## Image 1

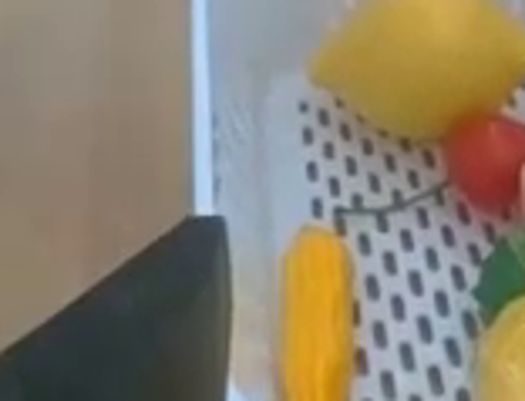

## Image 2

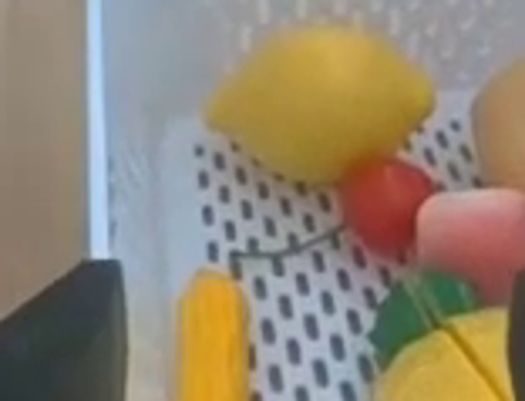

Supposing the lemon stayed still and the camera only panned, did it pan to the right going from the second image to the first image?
no

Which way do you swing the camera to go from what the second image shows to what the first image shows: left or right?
left

